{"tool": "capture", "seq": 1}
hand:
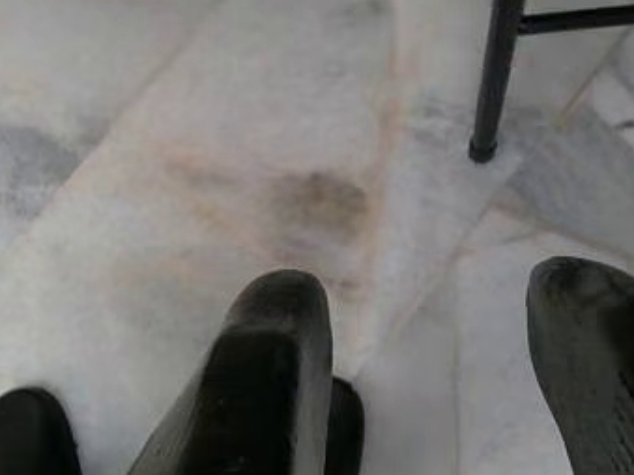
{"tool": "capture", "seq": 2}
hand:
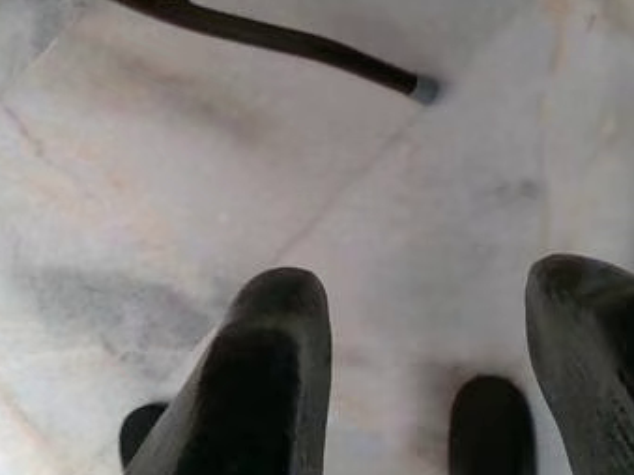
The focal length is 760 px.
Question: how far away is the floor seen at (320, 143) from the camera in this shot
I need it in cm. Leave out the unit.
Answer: 69.8

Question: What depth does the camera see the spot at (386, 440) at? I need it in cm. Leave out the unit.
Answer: 65.6

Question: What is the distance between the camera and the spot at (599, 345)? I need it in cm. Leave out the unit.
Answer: 7.4

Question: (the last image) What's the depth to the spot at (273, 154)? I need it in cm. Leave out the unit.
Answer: 70.3

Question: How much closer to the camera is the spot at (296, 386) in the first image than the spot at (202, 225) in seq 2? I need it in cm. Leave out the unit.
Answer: 63.3

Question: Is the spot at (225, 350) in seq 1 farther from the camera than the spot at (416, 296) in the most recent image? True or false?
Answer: false

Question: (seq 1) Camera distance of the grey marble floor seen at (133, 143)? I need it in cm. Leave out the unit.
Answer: 70.6

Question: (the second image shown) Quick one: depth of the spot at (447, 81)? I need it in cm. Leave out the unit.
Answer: 68.8

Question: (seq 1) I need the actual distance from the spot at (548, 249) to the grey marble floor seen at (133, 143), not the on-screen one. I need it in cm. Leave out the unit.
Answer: 38.9

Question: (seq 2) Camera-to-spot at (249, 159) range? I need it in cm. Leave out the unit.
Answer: 70.6

